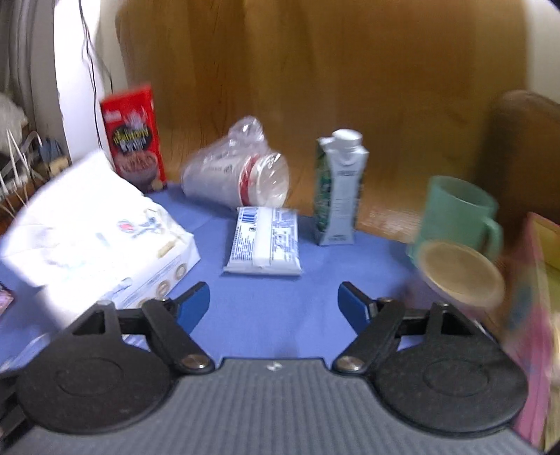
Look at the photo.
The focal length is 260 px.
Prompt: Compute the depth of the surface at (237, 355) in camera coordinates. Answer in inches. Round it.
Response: 7 inches

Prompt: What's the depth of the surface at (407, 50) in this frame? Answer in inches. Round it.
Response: 10 inches

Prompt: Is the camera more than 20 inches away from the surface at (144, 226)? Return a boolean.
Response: false

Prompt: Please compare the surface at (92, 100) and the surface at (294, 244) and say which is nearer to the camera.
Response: the surface at (294, 244)

